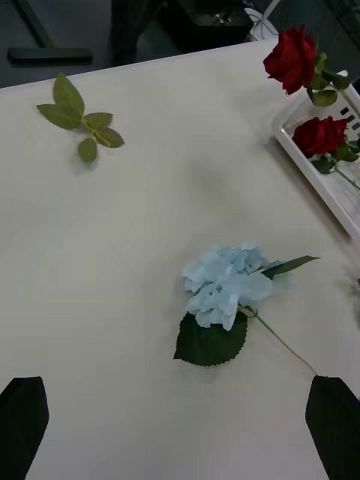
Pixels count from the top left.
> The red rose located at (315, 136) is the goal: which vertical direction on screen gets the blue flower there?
Up
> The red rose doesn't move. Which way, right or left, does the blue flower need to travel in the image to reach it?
Right
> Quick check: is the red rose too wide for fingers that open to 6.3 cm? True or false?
True
